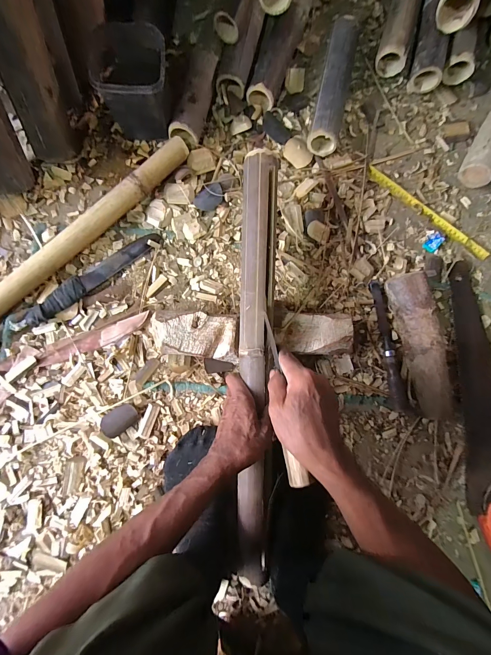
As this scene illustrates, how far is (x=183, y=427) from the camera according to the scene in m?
0.518

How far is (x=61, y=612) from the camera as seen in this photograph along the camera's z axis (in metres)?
0.252

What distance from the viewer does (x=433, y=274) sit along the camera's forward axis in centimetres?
57.1

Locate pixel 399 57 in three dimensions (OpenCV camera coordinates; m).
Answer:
(0.303, -0.532, 0.592)

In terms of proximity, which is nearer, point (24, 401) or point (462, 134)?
point (24, 401)

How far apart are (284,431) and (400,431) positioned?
12.50 inches

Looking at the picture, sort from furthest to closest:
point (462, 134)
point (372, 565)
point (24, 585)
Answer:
point (462, 134) → point (24, 585) → point (372, 565)

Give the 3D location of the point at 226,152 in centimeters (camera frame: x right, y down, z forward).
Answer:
(-3.6, -33.8, 57.9)

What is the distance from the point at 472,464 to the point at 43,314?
0.782m

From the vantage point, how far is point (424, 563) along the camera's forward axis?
0.294 m

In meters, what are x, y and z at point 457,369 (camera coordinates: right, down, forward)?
(0.390, 0.077, 0.552)

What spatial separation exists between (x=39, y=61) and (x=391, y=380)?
739 mm

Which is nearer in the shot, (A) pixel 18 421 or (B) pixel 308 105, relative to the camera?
(A) pixel 18 421

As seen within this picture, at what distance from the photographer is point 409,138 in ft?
2.017

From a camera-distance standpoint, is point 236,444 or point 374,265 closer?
point 236,444

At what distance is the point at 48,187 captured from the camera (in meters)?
0.550

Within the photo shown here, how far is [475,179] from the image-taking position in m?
0.576

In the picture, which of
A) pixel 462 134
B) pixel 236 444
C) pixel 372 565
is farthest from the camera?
pixel 462 134

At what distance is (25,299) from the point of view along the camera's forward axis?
51.9 cm

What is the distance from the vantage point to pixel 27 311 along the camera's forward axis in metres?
0.505

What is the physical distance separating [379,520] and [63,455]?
1.570ft

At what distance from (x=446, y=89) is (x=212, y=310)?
0.667 metres

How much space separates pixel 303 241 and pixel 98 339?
411mm
